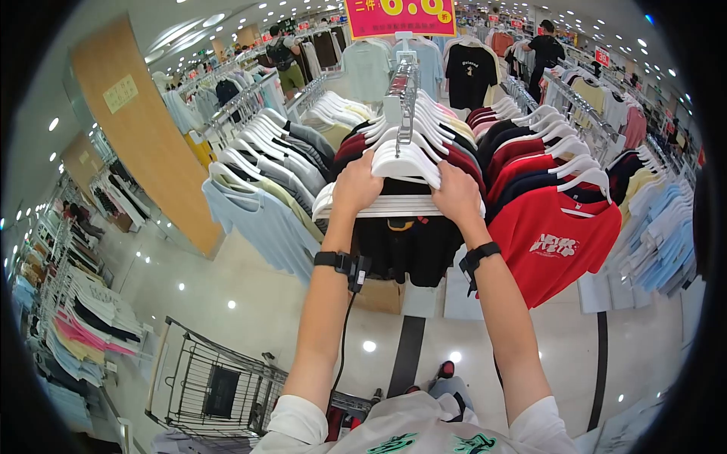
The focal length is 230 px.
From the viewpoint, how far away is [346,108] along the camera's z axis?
972 millimetres

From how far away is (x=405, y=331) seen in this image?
4.366ft

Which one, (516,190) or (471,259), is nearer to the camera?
(471,259)

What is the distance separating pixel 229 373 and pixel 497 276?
1.055 m

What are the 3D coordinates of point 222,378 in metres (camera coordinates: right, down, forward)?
(-0.575, 0.661, 0.700)

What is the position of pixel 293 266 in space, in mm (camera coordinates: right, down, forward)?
(-226, 152, 799)

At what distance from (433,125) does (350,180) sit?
283mm

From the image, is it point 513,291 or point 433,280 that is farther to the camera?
point 433,280

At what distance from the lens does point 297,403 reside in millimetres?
231

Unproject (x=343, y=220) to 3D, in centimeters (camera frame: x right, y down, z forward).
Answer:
(-2.3, -0.5, 39.2)

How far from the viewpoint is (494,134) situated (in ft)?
1.881

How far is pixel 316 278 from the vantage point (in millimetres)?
372

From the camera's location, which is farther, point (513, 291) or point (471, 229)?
point (471, 229)

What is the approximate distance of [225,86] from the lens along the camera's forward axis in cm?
189.0

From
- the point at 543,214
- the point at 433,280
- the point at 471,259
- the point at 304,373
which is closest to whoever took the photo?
the point at 304,373

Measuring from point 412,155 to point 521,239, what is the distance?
0.387 meters

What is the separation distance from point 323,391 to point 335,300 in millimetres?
147

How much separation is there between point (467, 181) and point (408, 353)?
3.984ft

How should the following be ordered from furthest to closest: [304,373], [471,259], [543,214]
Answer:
[543,214] → [471,259] → [304,373]

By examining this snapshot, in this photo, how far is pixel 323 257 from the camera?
37.9 centimetres

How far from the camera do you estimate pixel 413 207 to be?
480mm

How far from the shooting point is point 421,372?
1.163 meters

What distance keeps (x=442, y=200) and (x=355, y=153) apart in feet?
0.869
